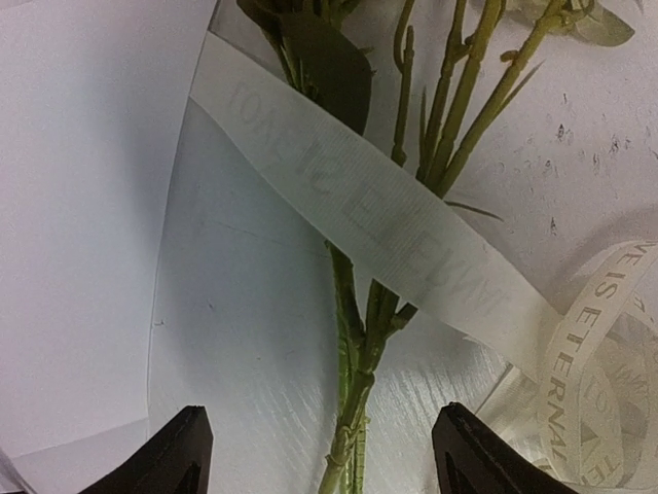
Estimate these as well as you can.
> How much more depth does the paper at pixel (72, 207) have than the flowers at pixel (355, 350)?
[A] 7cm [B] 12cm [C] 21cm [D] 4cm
[D]
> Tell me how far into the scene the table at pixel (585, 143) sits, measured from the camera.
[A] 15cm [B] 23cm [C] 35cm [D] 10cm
[D]
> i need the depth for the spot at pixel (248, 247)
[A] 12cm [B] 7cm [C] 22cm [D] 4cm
[A]
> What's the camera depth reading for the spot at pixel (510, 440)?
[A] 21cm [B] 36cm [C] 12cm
[C]
